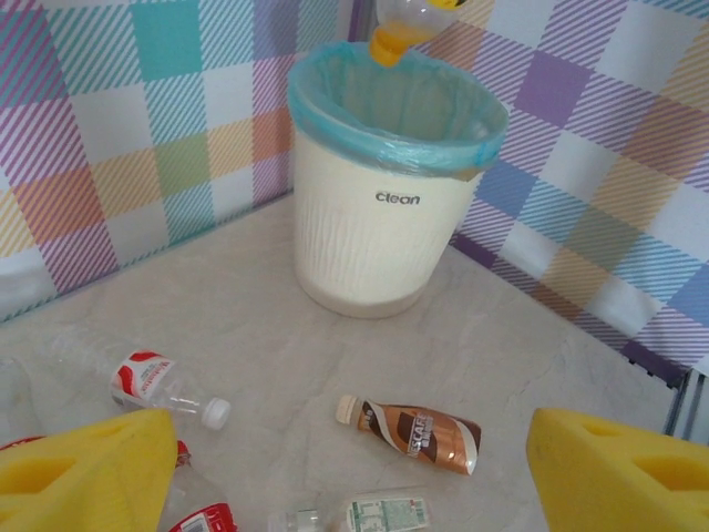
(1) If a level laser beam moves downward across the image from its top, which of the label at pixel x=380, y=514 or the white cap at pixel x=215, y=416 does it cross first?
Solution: The white cap.
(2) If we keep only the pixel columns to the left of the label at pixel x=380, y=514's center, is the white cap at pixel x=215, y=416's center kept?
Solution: Yes.
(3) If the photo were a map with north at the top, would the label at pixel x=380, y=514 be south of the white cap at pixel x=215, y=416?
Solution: Yes.
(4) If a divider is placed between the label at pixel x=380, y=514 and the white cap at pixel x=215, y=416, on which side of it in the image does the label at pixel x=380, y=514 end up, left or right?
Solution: Right.
